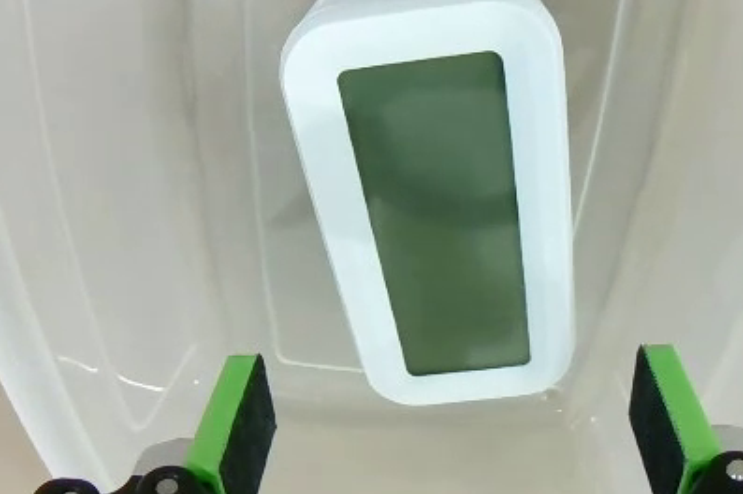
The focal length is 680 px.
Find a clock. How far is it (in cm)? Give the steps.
Position in the image: (427, 259)
Edge pixels: (310, 193), (567, 170)
Span in the image = sqrt((567 - 310)^2 + (193 - 170)^2) = 258 px
Physical span: about 6.9 cm
Distance = focal length * physical span / span in the image = 680 * 6.9 / 258 = 18.2 cm
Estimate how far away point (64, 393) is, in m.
0.170
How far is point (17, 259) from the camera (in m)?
0.149
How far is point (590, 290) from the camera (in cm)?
26.3
